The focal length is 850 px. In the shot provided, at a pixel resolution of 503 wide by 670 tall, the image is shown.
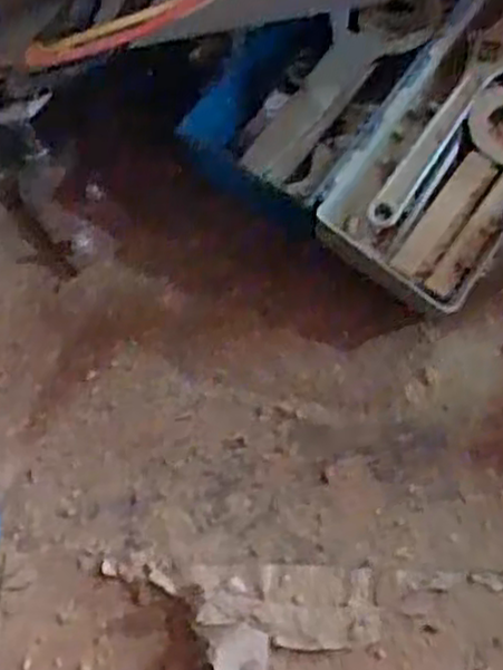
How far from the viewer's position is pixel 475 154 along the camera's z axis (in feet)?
2.71

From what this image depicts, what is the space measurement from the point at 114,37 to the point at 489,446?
480 millimetres

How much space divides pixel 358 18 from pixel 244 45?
12.5 cm

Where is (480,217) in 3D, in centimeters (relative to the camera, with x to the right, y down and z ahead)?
(22.0, -11.2, 81.0)

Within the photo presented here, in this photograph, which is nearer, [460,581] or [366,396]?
[460,581]

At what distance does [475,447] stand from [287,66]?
450mm

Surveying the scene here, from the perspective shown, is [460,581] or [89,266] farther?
[89,266]

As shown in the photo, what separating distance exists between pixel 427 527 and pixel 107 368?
1.098ft

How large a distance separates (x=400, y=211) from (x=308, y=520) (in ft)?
1.00

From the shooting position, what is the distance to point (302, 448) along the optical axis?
2.540 feet

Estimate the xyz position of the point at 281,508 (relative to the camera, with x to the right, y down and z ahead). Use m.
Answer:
(0.027, 0.156, 0.755)

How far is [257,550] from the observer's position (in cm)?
74.0

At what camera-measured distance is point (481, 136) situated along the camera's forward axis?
836 mm

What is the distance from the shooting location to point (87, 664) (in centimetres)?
71.4

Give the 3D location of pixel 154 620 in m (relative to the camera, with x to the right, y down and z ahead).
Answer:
(-0.083, 0.243, 0.716)

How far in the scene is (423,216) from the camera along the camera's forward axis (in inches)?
31.88

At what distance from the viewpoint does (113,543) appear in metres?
0.75

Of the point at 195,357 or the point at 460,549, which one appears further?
the point at 195,357

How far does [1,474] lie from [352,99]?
0.51 m

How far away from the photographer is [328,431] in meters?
0.78

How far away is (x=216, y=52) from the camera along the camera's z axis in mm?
852
